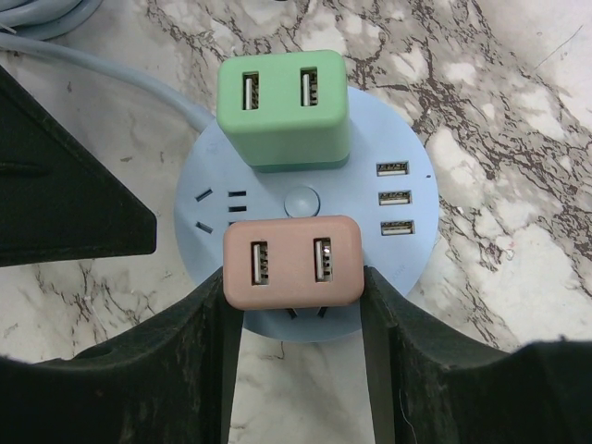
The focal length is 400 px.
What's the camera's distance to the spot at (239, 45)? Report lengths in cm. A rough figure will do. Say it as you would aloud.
twenty-one centimetres
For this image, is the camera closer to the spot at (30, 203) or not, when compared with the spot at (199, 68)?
yes
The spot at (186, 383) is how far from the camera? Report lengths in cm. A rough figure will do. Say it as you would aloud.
eight centimetres
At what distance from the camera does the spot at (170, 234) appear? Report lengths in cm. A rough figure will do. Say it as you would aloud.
twenty centimetres
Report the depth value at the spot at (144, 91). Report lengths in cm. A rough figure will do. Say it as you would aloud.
twenty-two centimetres
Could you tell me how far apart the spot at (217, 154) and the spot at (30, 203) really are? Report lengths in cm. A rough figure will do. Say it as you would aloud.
eight centimetres
